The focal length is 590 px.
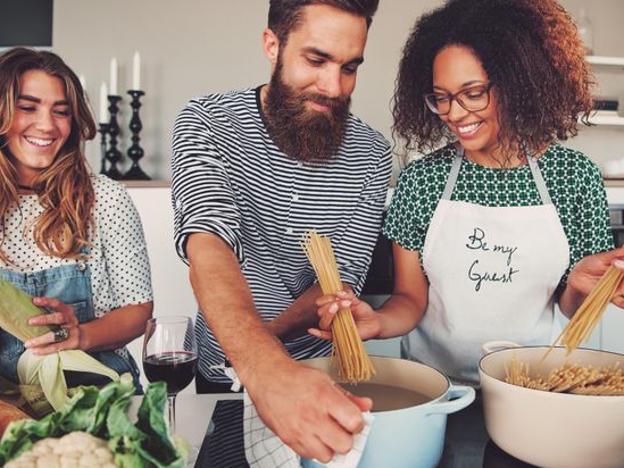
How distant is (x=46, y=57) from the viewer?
152 centimetres

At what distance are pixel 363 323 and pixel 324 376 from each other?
0.52 meters

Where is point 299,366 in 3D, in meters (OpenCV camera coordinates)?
(-0.01, 0.15, 0.65)

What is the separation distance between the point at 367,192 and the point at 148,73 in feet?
7.16

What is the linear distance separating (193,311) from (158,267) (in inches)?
10.4

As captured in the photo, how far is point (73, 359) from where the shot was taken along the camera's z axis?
3.38 feet

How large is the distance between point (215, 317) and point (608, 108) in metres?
3.20

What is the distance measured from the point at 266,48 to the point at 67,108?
558mm

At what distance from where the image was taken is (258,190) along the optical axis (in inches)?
52.6

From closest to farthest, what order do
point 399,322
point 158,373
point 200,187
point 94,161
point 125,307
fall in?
1. point 158,373
2. point 200,187
3. point 399,322
4. point 125,307
5. point 94,161

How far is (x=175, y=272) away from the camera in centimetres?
275

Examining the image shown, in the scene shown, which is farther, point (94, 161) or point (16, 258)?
point (94, 161)

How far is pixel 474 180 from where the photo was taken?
1.38 meters

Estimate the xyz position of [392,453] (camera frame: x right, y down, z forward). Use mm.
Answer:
(88, 241, 643)

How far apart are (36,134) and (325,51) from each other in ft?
2.54

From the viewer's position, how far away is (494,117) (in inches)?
50.5

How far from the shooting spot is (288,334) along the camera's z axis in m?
1.33

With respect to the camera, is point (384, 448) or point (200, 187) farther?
point (200, 187)

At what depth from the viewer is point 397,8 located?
10.8ft

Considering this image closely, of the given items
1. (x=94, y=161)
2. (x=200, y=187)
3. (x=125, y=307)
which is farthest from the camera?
(x=94, y=161)

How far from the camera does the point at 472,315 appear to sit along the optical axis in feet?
4.35

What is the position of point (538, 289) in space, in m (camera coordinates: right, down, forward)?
(0.51, 0.12, 1.32)
